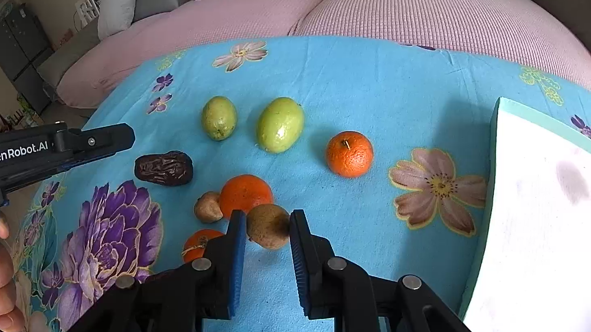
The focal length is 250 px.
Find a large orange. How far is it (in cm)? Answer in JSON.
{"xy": [348, 155], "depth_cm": 16.5}
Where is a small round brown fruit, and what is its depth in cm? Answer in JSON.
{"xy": [267, 222], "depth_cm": 12.6}
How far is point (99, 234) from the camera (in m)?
0.21
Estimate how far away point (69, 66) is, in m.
1.17
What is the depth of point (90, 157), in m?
0.13
